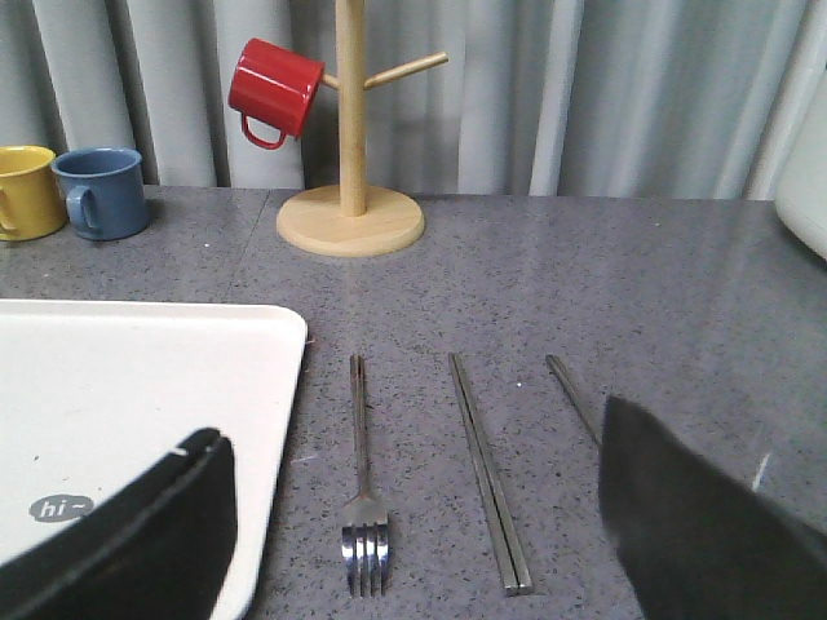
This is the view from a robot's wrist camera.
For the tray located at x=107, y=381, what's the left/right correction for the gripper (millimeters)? Left by 207 millimeters.
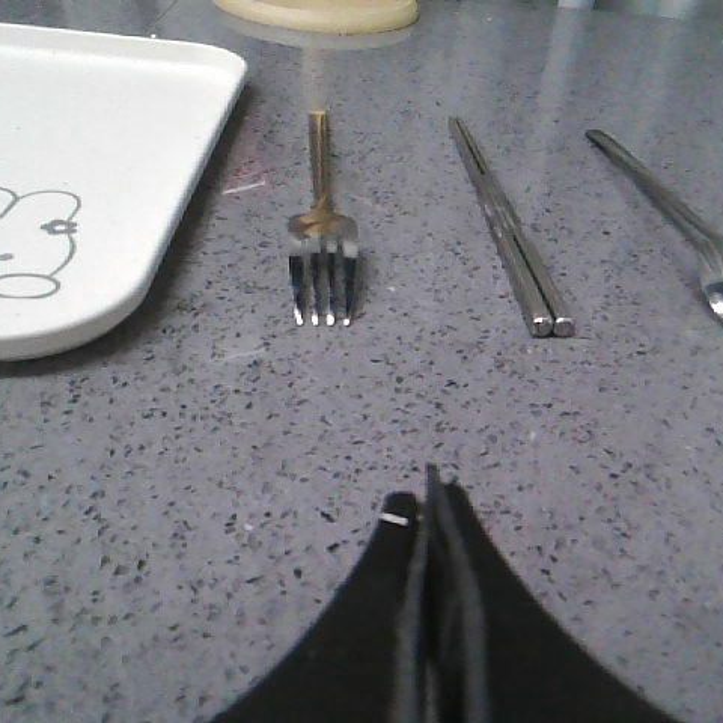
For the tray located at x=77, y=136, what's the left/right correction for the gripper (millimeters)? Left by 149 millimeters.
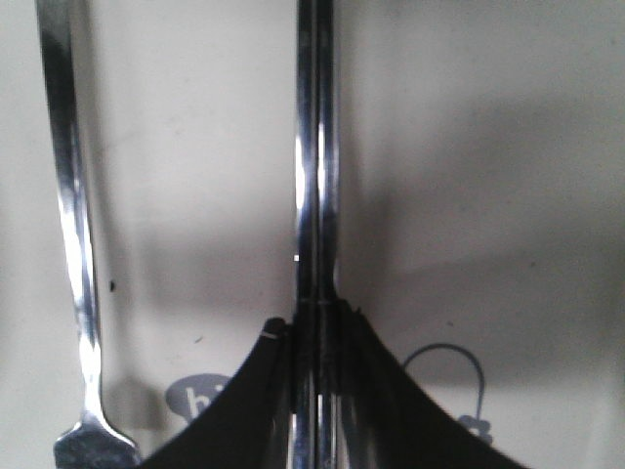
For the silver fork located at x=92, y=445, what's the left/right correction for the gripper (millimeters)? Left by 60 millimeters.
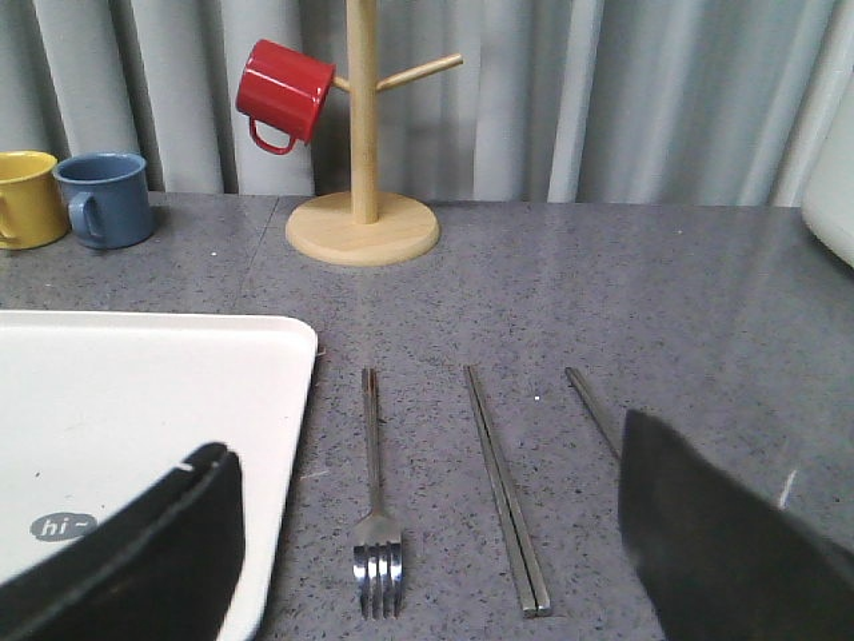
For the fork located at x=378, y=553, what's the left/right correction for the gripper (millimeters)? Left by 27 millimeters.
